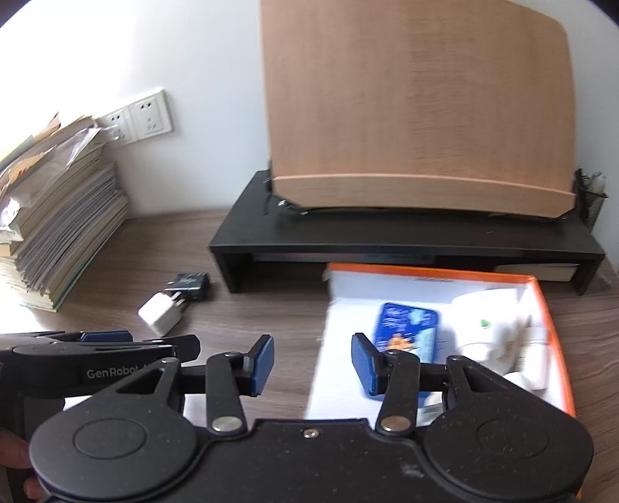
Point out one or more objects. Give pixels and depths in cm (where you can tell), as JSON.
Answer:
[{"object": "white charger", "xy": [161, 313], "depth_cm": 29.6}, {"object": "wooden board", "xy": [418, 116], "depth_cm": 25.7}, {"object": "blue pack", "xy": [406, 329], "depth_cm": 24.0}, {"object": "black riser", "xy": [387, 240], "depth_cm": 27.3}, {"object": "mesh pen holder", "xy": [592, 201]}]

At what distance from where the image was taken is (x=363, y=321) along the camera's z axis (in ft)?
0.958

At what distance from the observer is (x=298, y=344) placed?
284mm

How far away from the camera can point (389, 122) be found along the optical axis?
0.872 feet

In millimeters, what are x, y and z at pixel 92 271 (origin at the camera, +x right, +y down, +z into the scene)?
(-408, 1, 424)

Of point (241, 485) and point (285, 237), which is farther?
point (285, 237)

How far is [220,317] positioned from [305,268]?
0.122 meters

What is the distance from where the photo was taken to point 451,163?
10.75 inches

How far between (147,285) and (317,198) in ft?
0.906

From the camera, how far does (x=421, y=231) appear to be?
27.7cm

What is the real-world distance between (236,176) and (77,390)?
44.8 centimetres

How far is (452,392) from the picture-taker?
0.069 m

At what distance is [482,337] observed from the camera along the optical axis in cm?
18.9

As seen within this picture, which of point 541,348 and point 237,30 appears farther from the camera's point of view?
point 237,30

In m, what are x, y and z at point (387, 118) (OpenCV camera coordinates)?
(0.080, -0.160, 0.264)

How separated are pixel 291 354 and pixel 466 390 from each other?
225 mm

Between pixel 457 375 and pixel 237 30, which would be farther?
pixel 237 30

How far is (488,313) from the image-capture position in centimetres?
19.3
